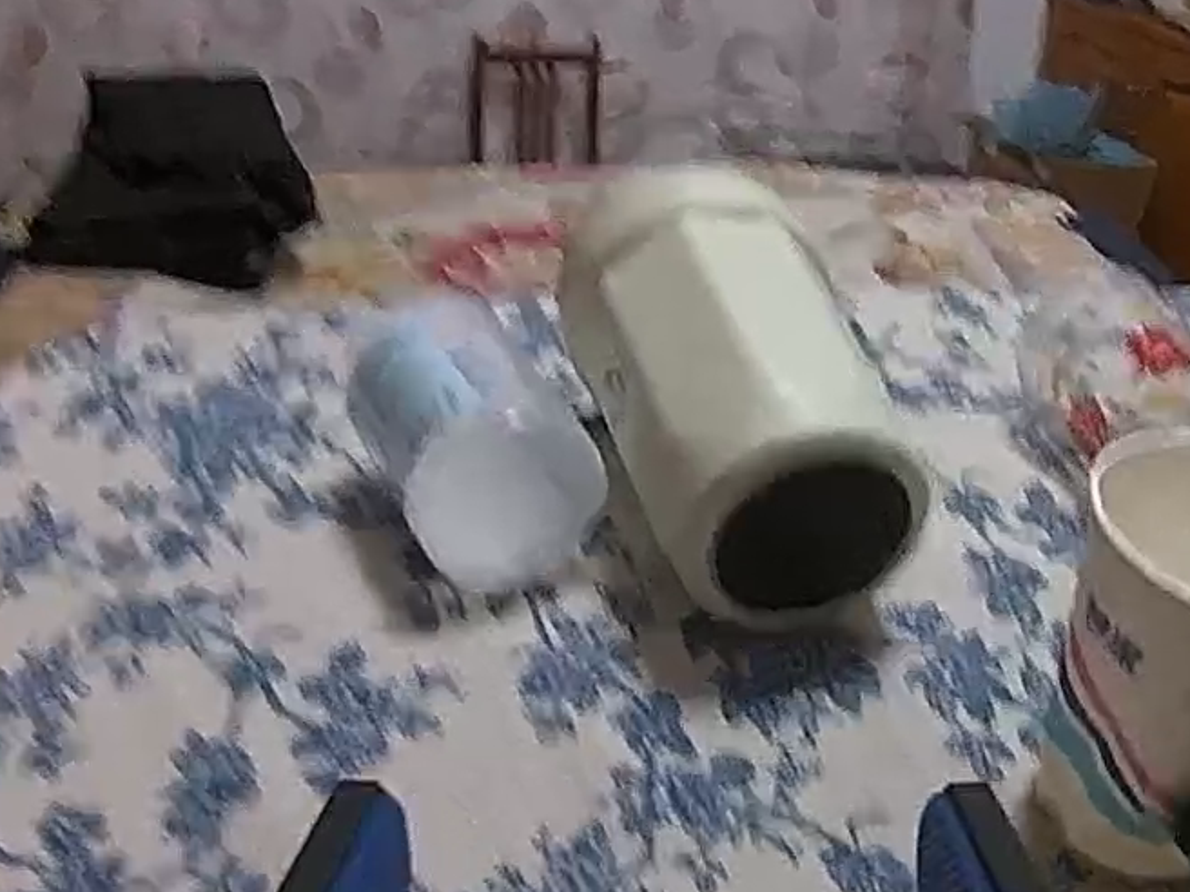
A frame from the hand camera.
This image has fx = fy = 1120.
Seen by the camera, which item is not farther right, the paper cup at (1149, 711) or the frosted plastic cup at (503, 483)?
the frosted plastic cup
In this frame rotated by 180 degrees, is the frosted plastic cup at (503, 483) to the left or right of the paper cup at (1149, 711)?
right
